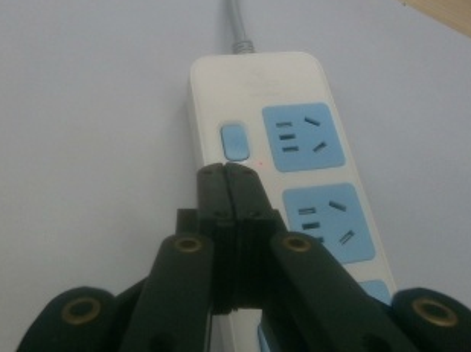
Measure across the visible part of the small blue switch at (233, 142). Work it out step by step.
Physical size ~ 1.1 cm
Edges: (222, 144), (246, 140)
Size in pixels = sqrt((246 - 222)**2 + (144 - 140)**2) = 24 px
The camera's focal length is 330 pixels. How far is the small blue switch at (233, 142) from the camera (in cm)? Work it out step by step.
Distance from the camera = focal length * physical size / size in pixels = 330 * 1.1 / 24 = 15.1 cm
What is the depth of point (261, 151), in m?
0.15
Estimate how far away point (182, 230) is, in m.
0.09
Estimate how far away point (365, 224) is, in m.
0.14
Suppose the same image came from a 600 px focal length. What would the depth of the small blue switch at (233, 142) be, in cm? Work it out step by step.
Distance from the camera = focal length * physical size / size in pixels = 600 * 1.1 / 24 = 27.5 cm
